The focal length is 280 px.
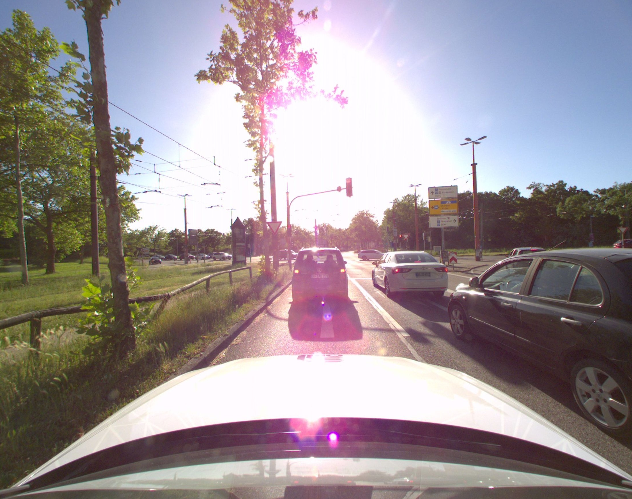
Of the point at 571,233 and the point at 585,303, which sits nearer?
the point at 585,303

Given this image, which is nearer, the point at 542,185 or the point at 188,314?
the point at 188,314

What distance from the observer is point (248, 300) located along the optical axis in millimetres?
7868

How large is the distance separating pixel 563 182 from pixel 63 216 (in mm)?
86645

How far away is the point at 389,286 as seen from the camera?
28.5ft

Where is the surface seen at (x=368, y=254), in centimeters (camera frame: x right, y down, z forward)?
(746, 76, 4002)

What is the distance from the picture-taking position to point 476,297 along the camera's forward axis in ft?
13.9

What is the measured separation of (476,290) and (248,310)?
4688 mm

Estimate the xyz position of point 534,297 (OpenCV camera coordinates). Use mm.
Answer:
(2456, 529, 3138)

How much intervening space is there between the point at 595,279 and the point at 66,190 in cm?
2903

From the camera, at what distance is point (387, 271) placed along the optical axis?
8.95 meters

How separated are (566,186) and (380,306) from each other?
250 ft

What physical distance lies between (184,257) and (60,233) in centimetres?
2372

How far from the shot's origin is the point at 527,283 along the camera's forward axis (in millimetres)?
3287

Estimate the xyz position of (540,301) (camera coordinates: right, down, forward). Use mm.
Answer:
(2430, 554, 3027)

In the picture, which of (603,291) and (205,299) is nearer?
(603,291)

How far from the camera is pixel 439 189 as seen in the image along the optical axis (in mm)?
22088

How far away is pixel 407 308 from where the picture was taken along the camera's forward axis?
710 centimetres

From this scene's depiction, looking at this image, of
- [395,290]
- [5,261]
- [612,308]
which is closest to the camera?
[612,308]

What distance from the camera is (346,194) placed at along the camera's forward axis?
17.0 meters

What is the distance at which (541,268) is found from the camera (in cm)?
329

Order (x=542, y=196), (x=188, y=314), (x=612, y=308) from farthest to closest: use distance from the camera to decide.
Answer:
(x=542, y=196) > (x=188, y=314) > (x=612, y=308)

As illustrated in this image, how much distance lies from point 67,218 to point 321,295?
32684 mm
